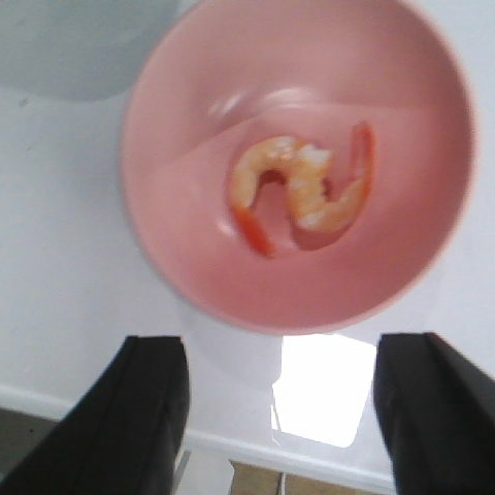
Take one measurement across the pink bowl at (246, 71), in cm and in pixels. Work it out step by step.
Actual size ≈ 13.3 cm
Edges: (123, 167), (471, 167)
Apparent size = 471 − 123 = 348 px
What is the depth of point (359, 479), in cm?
26.4
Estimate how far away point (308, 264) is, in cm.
24.0
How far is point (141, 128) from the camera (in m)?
0.200
